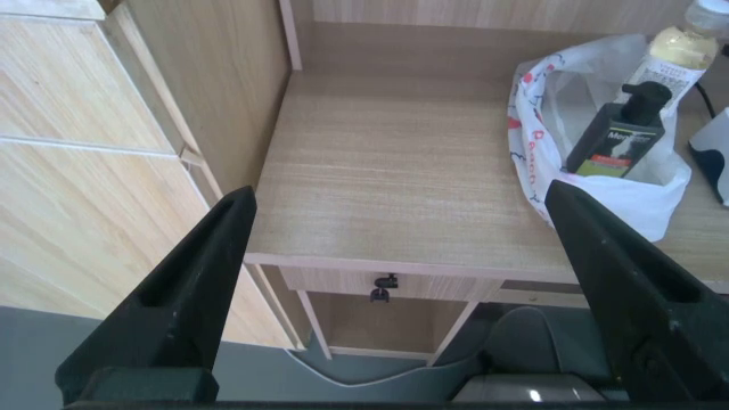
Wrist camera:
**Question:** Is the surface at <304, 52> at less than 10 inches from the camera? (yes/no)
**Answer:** No

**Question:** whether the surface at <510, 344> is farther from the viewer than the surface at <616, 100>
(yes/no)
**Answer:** Yes

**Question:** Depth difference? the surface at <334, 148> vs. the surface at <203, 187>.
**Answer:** 4.1 inches

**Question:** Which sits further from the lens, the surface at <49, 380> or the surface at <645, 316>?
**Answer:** The surface at <49, 380>

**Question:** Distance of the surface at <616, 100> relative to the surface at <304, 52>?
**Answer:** 17.1 inches

